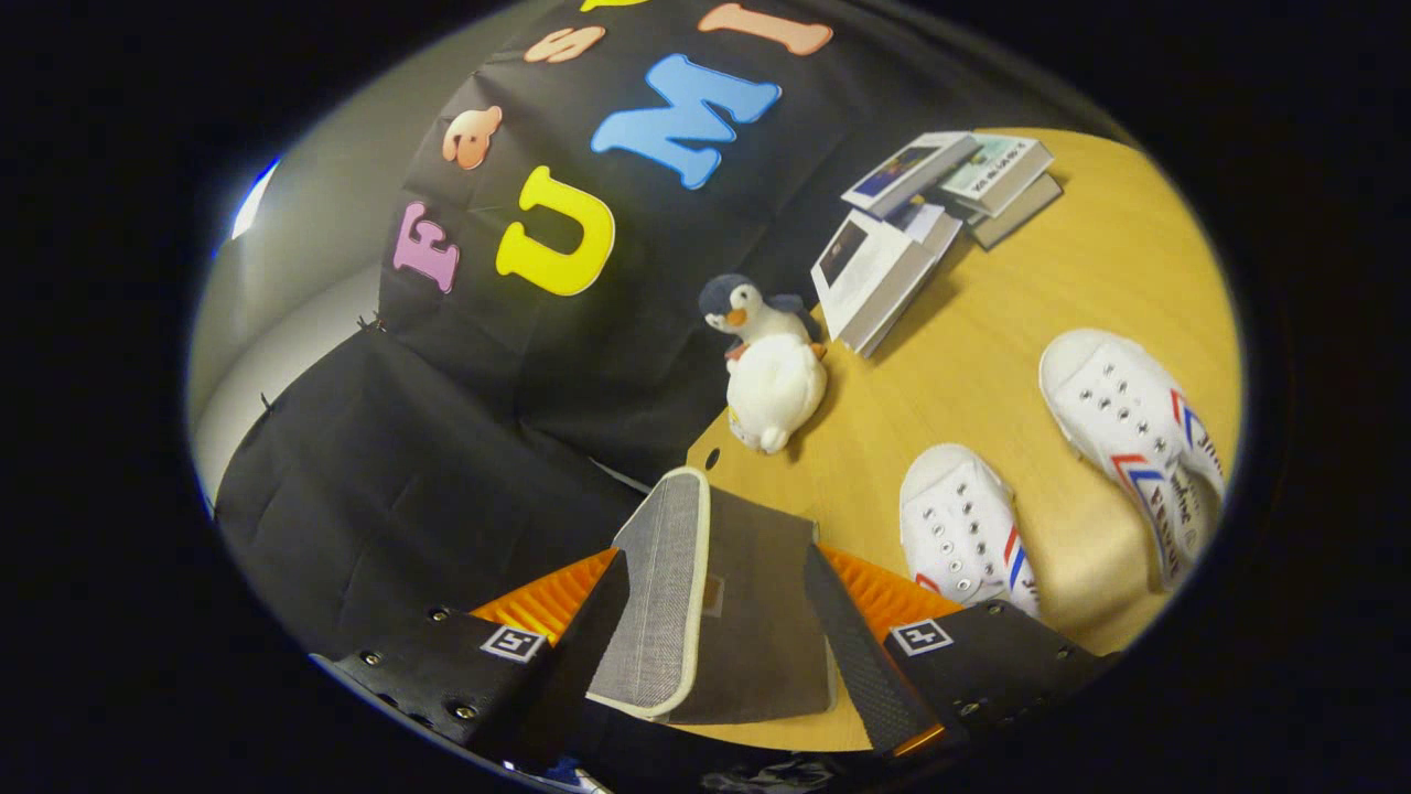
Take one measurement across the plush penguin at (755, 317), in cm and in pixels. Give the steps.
Physical size ≈ 16.0 cm
Edge pixels: (708, 324), (805, 311)
Size in the image = √((805 - 708)² + (324 - 311)²) = 98 px
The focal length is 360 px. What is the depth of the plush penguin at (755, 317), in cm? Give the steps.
Distance from the camera = focal length × physical size / size in the image = 360 × 16.0 / 98 = 58.8 cm
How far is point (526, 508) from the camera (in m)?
0.883
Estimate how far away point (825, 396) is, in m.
0.487
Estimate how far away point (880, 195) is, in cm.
34.6
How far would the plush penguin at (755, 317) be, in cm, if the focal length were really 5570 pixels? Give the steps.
Distance from the camera = focal length × physical size / size in the image = 5570 × 16.0 / 98 = 909.4 cm
